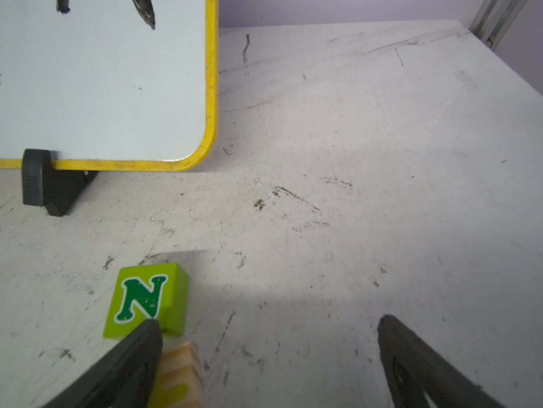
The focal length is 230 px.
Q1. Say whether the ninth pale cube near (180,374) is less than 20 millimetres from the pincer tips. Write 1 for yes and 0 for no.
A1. 0

